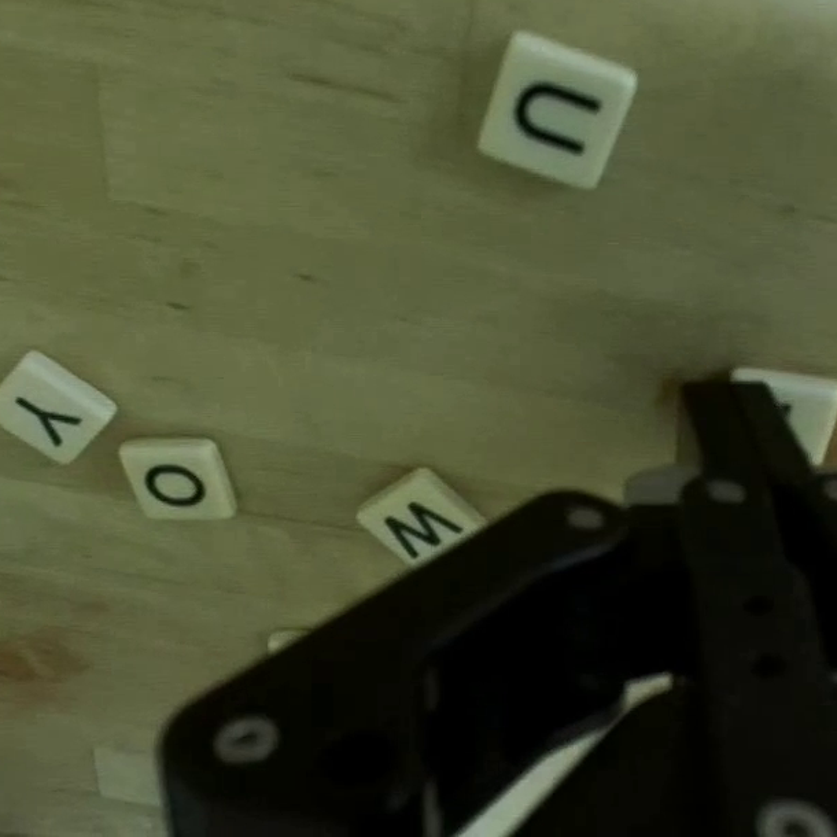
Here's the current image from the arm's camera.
<question>Looking at the tile located at (564, 91), how wide is it? Answer in a sentence.</question>
<answer>I'd say 1.9 cm.</answer>
